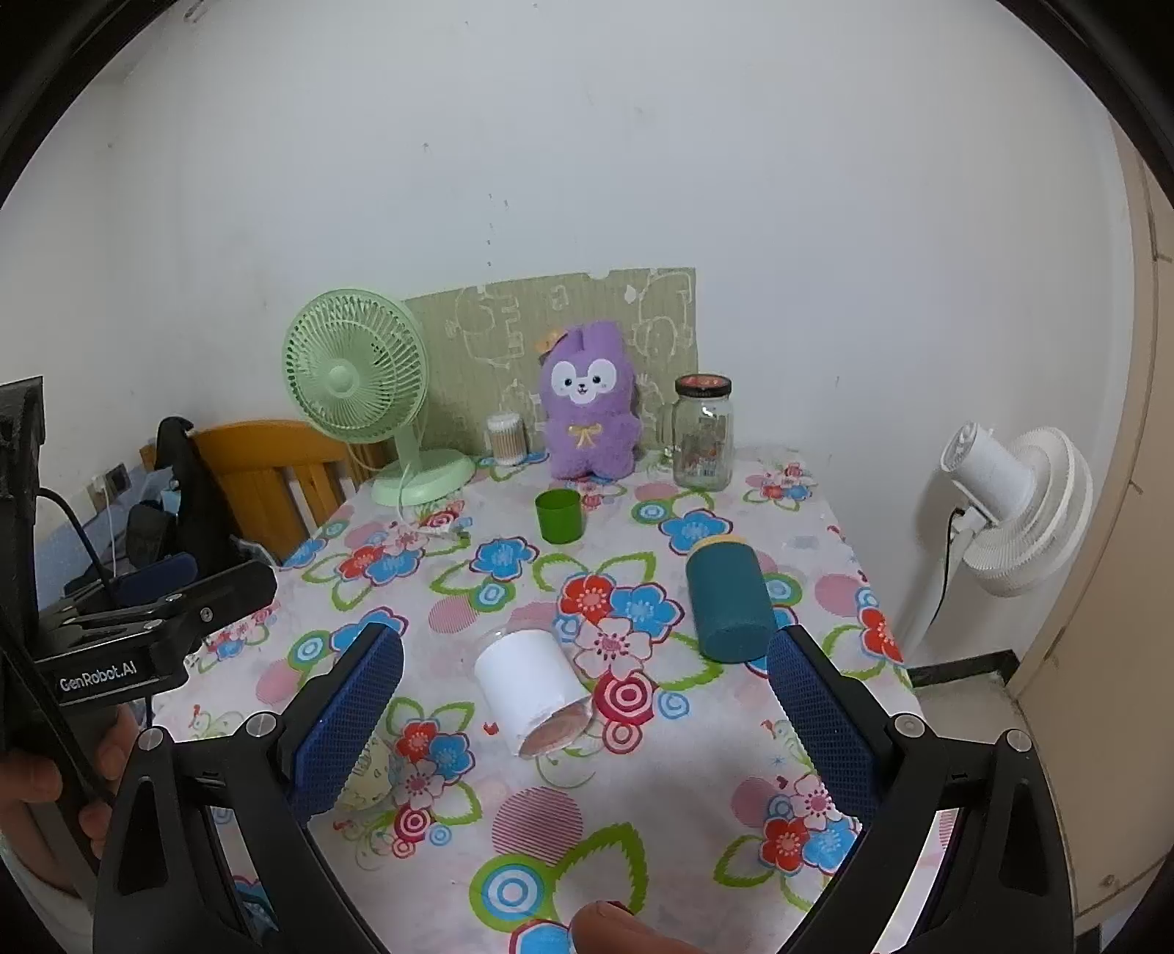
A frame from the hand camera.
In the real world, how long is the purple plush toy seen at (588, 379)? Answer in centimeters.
22.2 centimeters
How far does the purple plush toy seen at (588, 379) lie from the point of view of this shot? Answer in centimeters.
60.4 centimeters
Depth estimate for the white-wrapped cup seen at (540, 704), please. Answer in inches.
10.1 inches
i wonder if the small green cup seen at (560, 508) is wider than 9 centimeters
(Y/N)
N
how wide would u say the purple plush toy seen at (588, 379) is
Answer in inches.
4.9 inches
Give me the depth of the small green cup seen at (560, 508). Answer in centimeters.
53.6 centimeters
